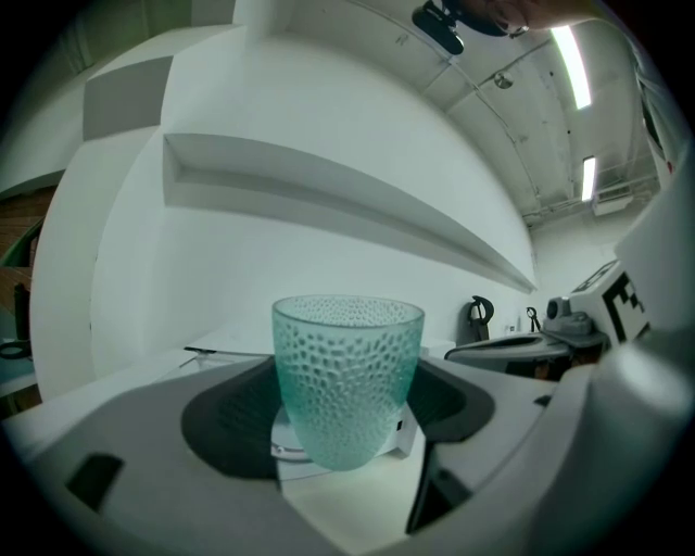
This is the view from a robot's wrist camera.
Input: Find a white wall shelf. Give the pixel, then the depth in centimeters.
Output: (325,206), 55.4 centimetres
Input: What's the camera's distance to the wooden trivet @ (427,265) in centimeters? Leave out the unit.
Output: not in view
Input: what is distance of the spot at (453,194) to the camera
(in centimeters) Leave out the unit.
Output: 68.9
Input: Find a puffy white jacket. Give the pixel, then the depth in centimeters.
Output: no puffy white jacket visible
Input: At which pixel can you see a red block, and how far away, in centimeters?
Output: no red block in this image
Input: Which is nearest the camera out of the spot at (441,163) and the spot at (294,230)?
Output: spot at (294,230)
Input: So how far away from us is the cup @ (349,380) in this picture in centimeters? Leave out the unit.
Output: 5.1
